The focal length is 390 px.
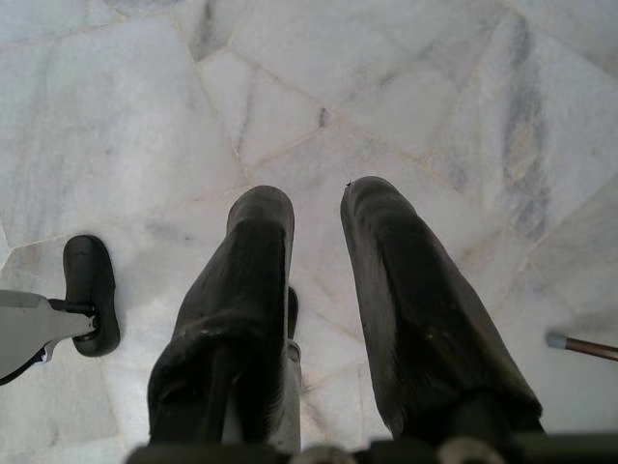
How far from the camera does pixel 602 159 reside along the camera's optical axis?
0.685 meters

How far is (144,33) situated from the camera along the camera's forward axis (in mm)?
639

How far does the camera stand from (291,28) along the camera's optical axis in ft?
2.137

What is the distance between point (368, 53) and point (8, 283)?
0.711 meters

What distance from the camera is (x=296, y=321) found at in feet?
2.123

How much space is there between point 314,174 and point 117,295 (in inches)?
15.07

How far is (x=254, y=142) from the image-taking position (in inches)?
25.49

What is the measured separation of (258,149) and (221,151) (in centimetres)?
6.1

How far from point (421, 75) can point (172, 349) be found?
0.689m

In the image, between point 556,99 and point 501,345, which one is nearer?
point 501,345

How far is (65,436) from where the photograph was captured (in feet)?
2.107

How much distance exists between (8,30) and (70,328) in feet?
1.632

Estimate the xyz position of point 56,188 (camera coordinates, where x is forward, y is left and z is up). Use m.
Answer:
(0.635, 0.415, 0.063)

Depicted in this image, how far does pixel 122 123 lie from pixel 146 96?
60 mm

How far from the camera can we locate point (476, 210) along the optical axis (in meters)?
0.666

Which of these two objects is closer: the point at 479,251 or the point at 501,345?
the point at 501,345

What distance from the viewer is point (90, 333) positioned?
1.952ft

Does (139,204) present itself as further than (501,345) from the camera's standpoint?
Yes

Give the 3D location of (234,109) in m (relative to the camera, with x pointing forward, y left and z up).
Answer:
(0.646, 0.124, 0.196)

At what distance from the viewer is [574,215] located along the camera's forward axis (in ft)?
2.229

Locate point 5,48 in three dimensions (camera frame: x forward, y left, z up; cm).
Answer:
(63.0, 49.3, 29.0)
